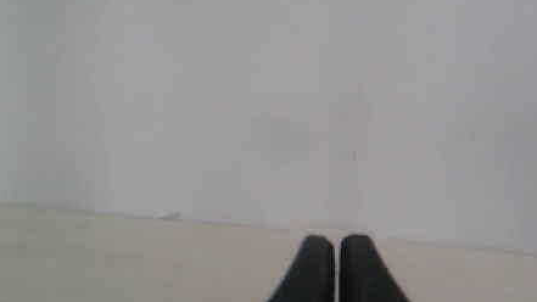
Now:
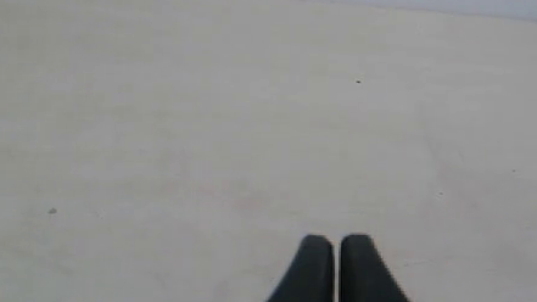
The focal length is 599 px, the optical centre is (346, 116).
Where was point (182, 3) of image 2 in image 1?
[259, 244]
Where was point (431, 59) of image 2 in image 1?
out of view
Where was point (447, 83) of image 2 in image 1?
out of view
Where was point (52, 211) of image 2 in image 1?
out of view
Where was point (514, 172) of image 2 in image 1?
out of view
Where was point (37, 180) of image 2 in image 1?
out of view
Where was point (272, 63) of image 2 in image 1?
out of view
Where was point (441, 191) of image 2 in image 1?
out of view
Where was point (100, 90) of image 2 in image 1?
out of view
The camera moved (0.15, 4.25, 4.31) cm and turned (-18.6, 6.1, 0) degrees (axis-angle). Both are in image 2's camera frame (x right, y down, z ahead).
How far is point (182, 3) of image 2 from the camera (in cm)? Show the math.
Same point in image 1: (259, 244)
Lens distortion: small
Without the rotation = (259, 244) rotated by (18.6, -6.1, 0) degrees = (194, 48)
Parallax in y = 48 - 3 = 45 px
Pixels from centre = 48 - 116 = -68 px
Depth = (focal length * move down - pixels from centre * move ahead) / parallax = (599 * 4.25 - (-68) * 4.31) / 45 = (2545.75 - (-293.08)) / 45 = 2838.83 / 45 = 63.1 cm
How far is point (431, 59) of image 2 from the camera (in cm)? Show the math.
Same point in image 1: out of view, so can't triangulate
Estimated depth ≈ 59.9 cm
